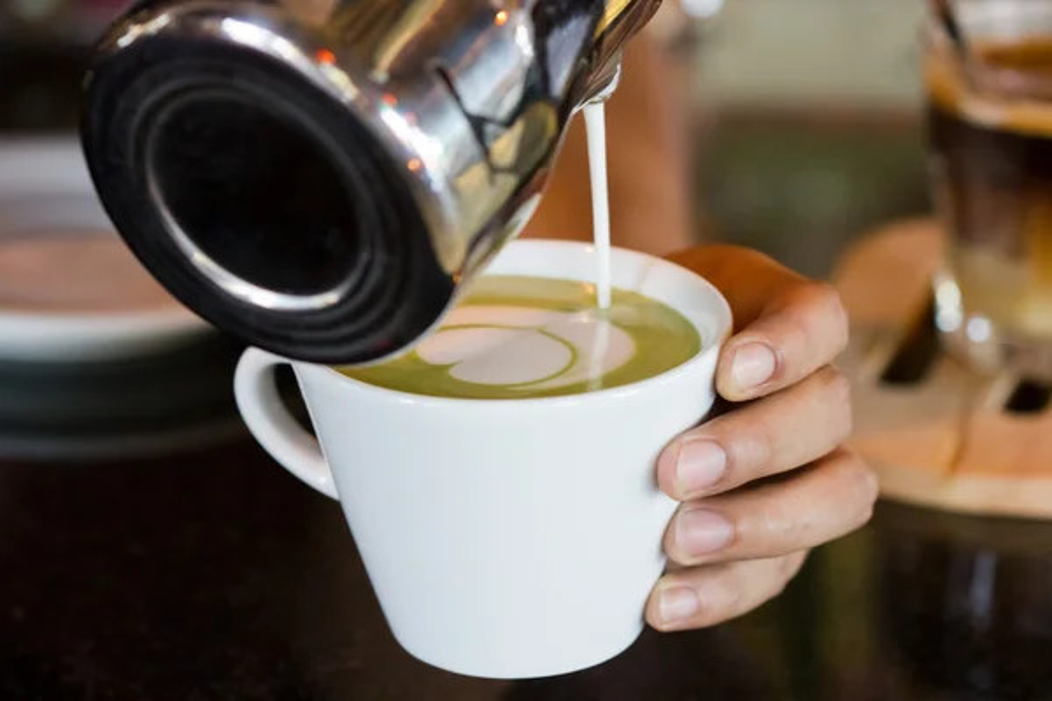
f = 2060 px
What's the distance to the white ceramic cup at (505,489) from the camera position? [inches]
Around 15.7 inches.
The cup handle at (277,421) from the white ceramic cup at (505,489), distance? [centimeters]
I get 7.3 centimeters.
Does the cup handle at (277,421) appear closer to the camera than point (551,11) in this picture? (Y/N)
N.
